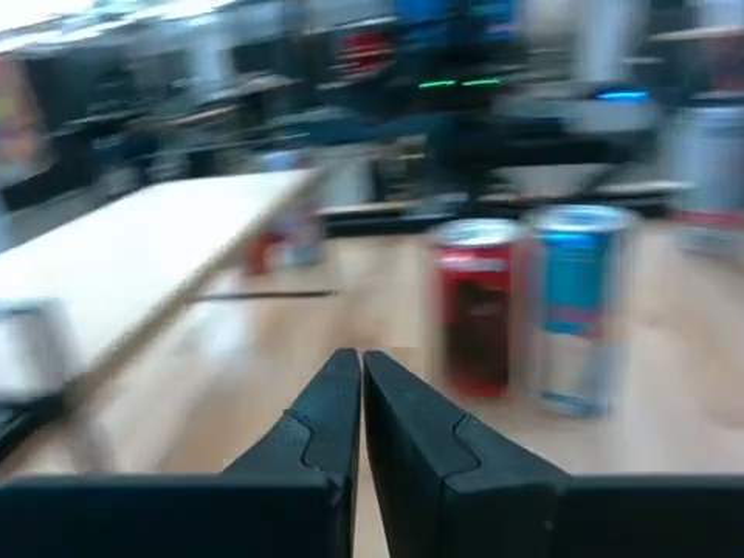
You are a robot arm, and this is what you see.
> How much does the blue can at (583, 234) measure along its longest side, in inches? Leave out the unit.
5.4
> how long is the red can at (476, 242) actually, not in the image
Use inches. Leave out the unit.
4.9
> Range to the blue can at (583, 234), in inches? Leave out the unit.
11.3
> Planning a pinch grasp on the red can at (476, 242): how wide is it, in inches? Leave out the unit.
2.2
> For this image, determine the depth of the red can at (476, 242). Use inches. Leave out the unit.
12.7
